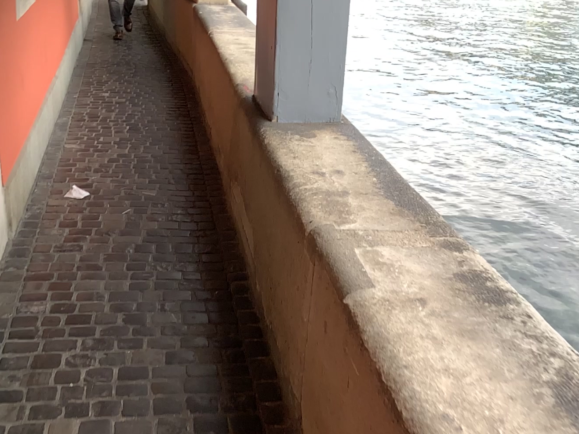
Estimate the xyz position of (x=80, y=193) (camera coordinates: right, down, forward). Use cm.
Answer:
(-113, -13, 374)

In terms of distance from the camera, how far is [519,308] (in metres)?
1.60

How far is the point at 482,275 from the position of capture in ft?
5.80

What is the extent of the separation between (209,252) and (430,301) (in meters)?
1.75

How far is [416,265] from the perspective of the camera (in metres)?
1.76

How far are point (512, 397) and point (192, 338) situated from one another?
1.44 meters

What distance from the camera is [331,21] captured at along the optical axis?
2817 mm

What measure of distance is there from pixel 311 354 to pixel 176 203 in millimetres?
1978

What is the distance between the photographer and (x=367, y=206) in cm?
210

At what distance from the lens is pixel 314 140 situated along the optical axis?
2660mm

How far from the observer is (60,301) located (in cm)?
266

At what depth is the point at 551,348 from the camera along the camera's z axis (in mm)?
1474

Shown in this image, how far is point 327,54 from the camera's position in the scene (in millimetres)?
2869

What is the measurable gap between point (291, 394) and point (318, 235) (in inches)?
21.7

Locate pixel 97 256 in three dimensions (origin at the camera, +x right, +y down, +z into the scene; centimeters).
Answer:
(-85, 17, 306)

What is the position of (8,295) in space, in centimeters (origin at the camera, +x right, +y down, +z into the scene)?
(-110, 31, 268)

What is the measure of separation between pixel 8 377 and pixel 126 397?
40 cm
